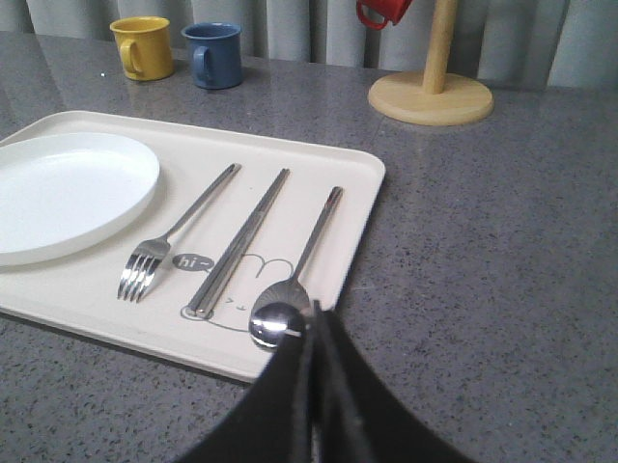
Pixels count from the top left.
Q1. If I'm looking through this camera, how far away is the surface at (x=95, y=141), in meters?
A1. 0.464m

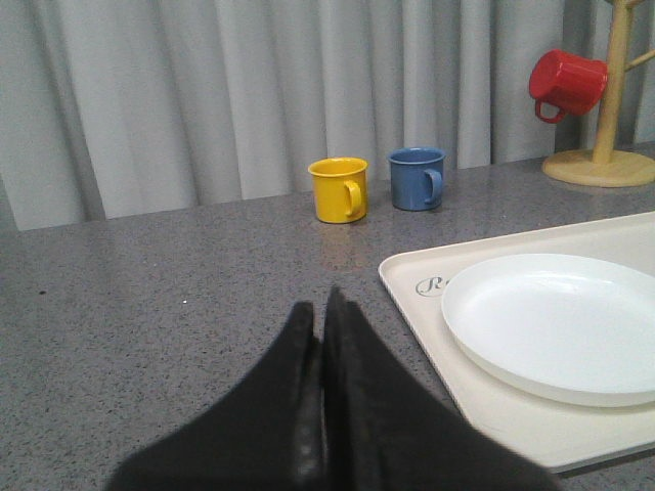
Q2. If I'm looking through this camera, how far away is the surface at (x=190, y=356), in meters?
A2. 0.410m

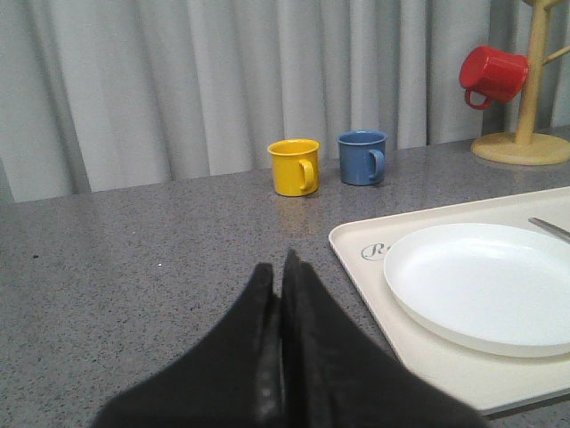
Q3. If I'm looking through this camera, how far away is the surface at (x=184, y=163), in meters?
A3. 0.770m

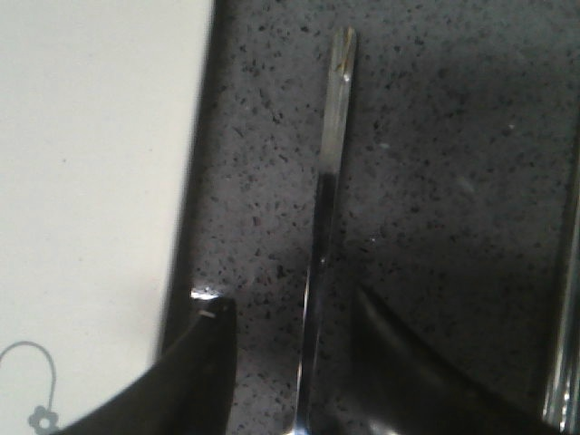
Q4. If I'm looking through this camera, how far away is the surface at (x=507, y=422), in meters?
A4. 0.062m

